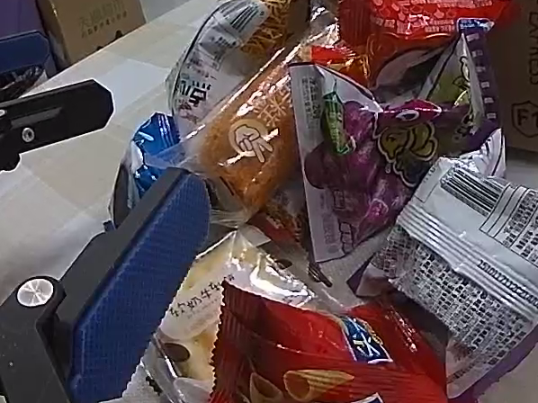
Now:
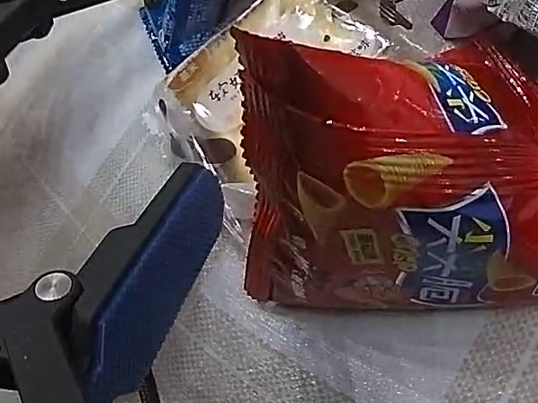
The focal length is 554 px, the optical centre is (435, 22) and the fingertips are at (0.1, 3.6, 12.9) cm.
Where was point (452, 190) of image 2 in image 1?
[353, 395]
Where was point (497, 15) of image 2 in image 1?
[394, 285]
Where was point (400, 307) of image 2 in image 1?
out of view
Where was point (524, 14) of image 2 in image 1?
[411, 289]
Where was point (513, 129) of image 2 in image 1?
[397, 363]
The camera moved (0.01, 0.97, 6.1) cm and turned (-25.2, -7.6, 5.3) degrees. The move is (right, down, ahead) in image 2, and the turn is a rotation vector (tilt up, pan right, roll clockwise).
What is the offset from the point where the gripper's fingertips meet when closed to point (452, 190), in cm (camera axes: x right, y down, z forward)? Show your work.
In image 1: (353, 395)
Lens distortion: too large to triangulate
Estimated depth ≈ 9.9 cm
Right of the camera = (x − centre x) × depth ÷ focal length = (452 − 435) × 9.9 ÷ 554 = 0.3 cm
Down from the camera = (y − centre y) × depth ÷ focal length = (190 − 22) × 9.9 ÷ 554 = 3.0 cm
Offset = (right, down, depth) − fingertips = (0.3, 3.0, 9.9) − (0.1, 3.6, 12.9) = (0.2, -0.6, -3.0) cm
Would closing now pinch that exact spot? maybe
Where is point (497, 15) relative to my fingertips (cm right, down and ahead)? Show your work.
In image 1: (394, 285)
Lens distortion: too large to triangulate
Estimated depth ≈ 14.5 cm
Right of the camera = (x − centre x) × depth ÷ focal length = (497 − 435) × 14.5 ÷ 554 = 1.6 cm
Down from the camera = (y − centre y) × depth ÷ focal length = (15 − 22) × 14.5 ÷ 554 = -0.2 cm
Offset = (right, down, depth) − fingertips = (1.6, -0.2, 14.5) − (0.1, 3.6, 12.9) = (1.5, -3.8, 1.6) cm
Would closing now pinch that exact spot? no
